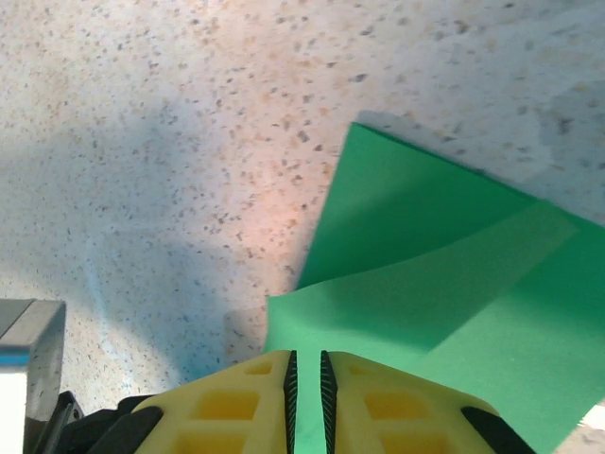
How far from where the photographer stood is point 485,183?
0.322 feet

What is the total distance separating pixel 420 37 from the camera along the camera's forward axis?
0.334ft

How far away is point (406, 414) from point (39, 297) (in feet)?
1.257

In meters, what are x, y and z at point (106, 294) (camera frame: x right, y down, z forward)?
(-0.136, 0.044, 0.254)

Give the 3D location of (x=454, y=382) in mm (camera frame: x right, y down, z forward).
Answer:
(46, 46, 112)

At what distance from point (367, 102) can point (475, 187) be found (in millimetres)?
42

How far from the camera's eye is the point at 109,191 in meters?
0.221

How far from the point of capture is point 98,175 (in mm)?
225

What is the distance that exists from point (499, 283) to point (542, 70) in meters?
0.053

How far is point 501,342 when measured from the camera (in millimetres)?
103

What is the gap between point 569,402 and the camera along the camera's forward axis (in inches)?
3.89

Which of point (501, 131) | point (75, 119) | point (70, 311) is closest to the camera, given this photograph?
point (501, 131)

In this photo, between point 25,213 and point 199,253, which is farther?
point 25,213

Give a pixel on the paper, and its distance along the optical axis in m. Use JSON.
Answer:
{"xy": [444, 274], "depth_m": 0.106}

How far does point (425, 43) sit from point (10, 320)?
149 millimetres

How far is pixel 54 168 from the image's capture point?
26.1 centimetres

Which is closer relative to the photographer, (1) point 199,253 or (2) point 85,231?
(1) point 199,253

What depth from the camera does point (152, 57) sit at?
0.562 ft
